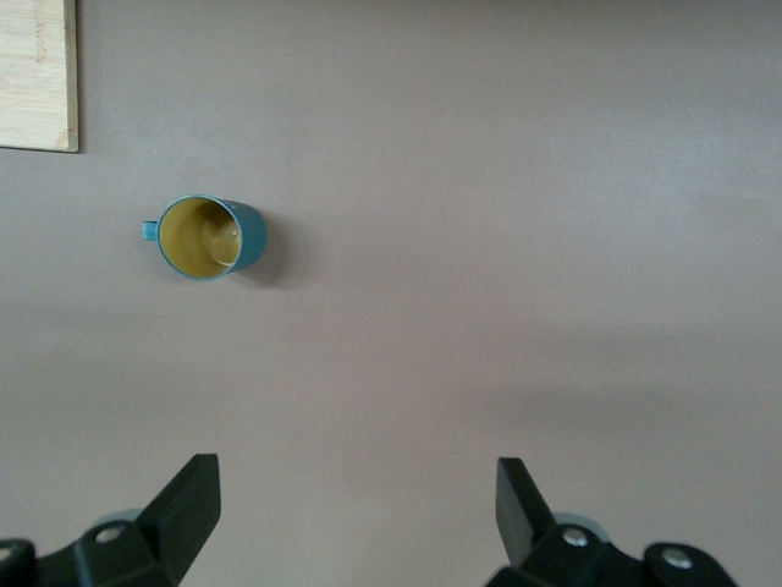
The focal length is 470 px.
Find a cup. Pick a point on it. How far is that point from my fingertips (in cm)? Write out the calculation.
Where the fingertips would meet: at (362, 467), depth ≈ 16.4 cm
Cup: at (208, 237), depth ≈ 53.9 cm
Ahead = object depth - fingertip depth = 53.9 - 16.4 = 37.5 cm
Right of the fingertips ≈ -20.1 cm
Down from the fingertips ≈ -12.6 cm
Distance = sqrt(ahead^2 + right^2 + down^2) = sqrt(37.5^2 + (-20.1)^2 + (-12.6)^2) = 44.4 cm
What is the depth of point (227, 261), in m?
0.543
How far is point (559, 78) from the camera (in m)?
0.510
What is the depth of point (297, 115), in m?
0.518
